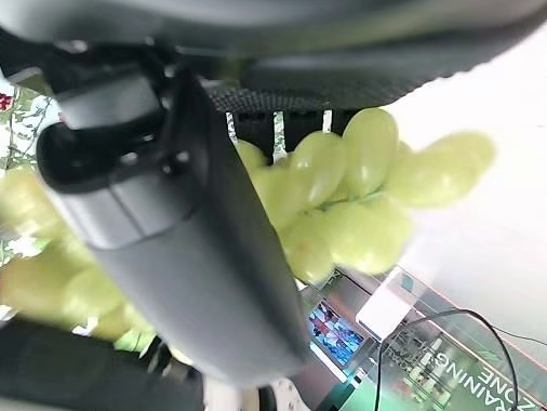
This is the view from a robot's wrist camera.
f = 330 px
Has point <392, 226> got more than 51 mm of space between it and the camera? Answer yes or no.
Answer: yes
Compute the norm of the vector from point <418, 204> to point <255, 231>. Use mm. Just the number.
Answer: 73
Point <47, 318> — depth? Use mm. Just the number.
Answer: 112
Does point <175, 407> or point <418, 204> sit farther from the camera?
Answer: point <175, 407>
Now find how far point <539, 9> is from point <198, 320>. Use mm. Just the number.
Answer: 77
